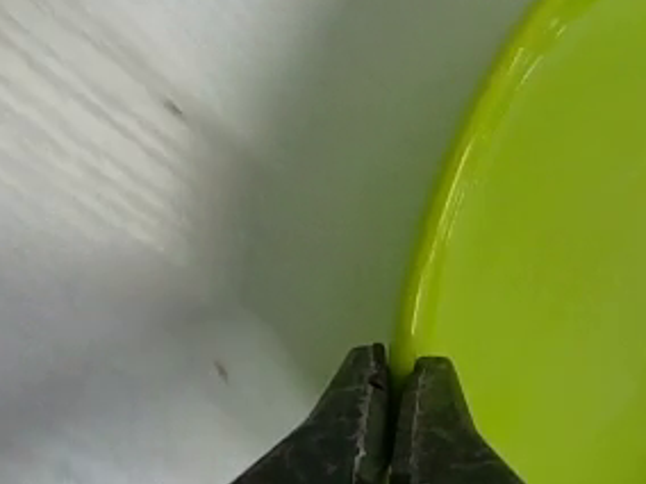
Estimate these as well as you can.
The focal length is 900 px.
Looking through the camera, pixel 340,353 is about 18 centimeters away.
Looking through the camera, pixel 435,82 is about 17 centimeters away.
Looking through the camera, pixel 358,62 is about 17 centimeters away.
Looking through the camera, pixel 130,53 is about 14 centimeters away.
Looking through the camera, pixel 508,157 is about 17 centimeters away.
